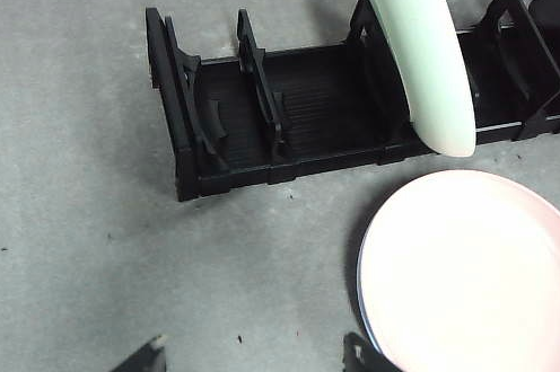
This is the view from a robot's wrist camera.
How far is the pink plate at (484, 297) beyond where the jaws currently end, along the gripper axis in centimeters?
Approx. 25.5 cm.
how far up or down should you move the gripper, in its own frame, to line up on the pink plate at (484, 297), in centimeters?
12.1 cm down.
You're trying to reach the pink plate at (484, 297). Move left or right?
Right.
